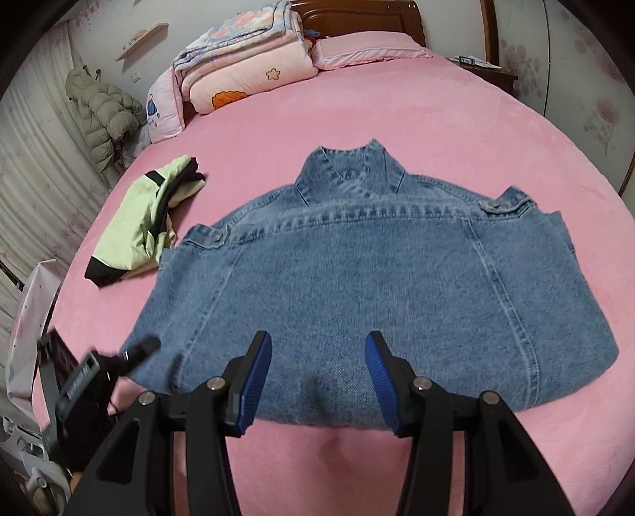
By how much does the camera's distance to point column 277, row 144 exceed its distance to point column 282, row 245? Give it in centimeters. Answer: 17.8 cm.
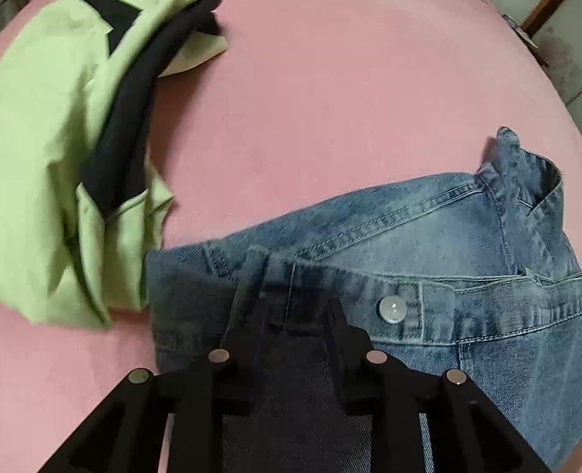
By how much does the camera's distance to point column 488, row 87 exceed its distance to point column 505, row 306? Give it in centimeters. Answer: 13.6 cm.
